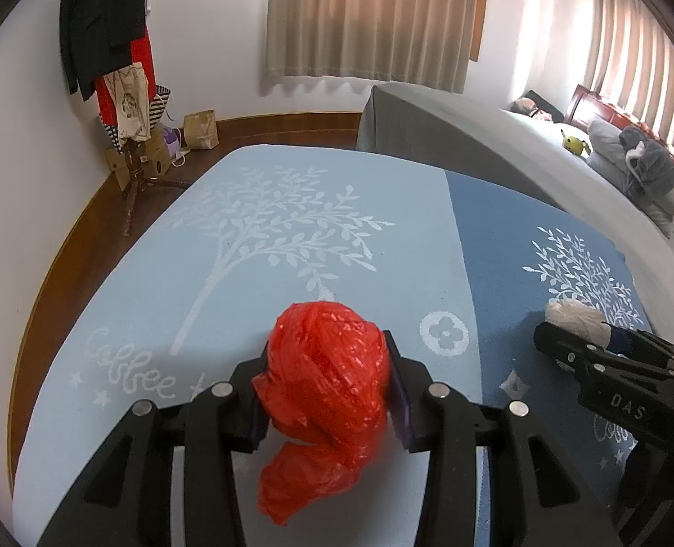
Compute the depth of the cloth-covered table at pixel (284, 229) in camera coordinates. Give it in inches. 8.5 inches or so.
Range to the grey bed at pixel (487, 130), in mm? That's 766 millimeters.
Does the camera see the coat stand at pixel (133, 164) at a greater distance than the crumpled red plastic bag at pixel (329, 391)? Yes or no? yes
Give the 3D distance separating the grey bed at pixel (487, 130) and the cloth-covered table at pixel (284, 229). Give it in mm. Approximately 914 millimeters.
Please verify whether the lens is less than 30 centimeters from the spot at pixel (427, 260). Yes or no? yes
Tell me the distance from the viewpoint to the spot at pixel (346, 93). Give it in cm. 169.3 centimeters or so.
